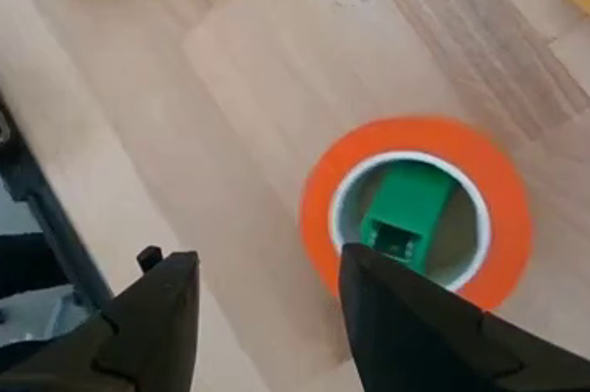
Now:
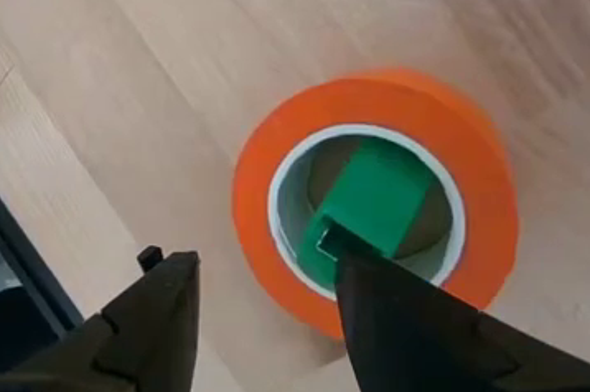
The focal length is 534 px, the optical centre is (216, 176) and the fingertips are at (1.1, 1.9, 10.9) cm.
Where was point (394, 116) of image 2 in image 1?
[428, 143]
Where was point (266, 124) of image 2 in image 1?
[327, 154]
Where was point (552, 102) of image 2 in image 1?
[524, 143]
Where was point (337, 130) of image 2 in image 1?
[384, 156]
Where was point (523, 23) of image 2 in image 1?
[498, 85]
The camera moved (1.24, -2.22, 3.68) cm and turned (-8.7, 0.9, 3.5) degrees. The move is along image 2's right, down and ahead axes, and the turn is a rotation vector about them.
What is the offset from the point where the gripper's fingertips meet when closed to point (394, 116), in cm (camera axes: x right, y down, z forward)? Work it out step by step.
In image 1: (428, 143)
Lens distortion: small
Without the rotation = (428, 143) rotated by (8.7, -0.9, -3.5) degrees = (418, 48)
Disparity in y = 48 - 116 = -68 px
Pixels from centre = 48 - 176 = -128 px
Depth = (focal length * move down - pixels from centre * move ahead) / disparity = (534 * (-2.22) - (-128) * 3.68) / (-68) = (-1185.48 - (-471.04)) / (-68) = -714.44 / (-68) = 10.5 cm
Right of the camera = (x - centre x) * depth / focal length = (394 - 216) * 10.5 / 534 = 3.5 cm
Down from the camera = (y - centre y) * depth / focal length = (116 - 176) * 10.5 / 534 = -1.2 cm
From the fingertips = (right, down, depth) - fingertips = (3.5, -1.2, 10.5) - (1.1, 1.9, 10.9) = (2.4, -3.1, -0.4) cm
If I closed now, would that point be between the fingertips? no
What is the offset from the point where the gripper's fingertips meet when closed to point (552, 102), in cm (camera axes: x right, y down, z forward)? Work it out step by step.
In image 1: (524, 143)
Lens distortion: small
Without the rotation = (524, 143) rotated by (8.7, -0.9, -3.5) degrees = (515, 42)
Disparity in y = 42 - 102 = -60 px
Pixels from centre = 42 - 176 = -134 px
Depth = (focal length * move down - pixels from centre * move ahead) / disparity = (534 * (-2.22) - (-134) * 3.68) / (-60) = (-1185.48 - (-493.12)) / (-60) = -692.36 / (-60) = 11.5 cm
Right of the camera = (x - centre x) * depth / focal length = (552 - 216) * 11.5 / 534 = 7.2 cm
Down from the camera = (y - centre y) * depth / focal length = (102 - 176) * 11.5 / 534 = -1.6 cm
From the fingertips = (right, down, depth) - fingertips = (7.2, -1.6, 11.5) - (1.1, 1.9, 10.9) = (6.1, -3.5, 0.6) cm
If I closed now, would that point be between the fingertips? no
